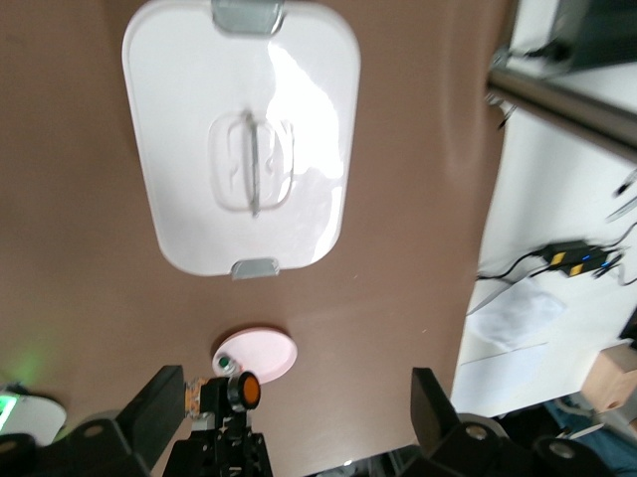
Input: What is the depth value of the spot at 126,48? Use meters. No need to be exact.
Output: Maybe 0.35m.
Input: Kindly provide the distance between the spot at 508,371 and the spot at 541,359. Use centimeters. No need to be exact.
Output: Around 12cm.
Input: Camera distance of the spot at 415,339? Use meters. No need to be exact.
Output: Around 0.99m.
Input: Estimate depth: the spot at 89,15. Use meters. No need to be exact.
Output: I'd say 0.45m.
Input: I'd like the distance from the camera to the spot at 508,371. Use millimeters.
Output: Somewhere near 1212mm.
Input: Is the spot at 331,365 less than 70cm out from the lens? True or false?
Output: False
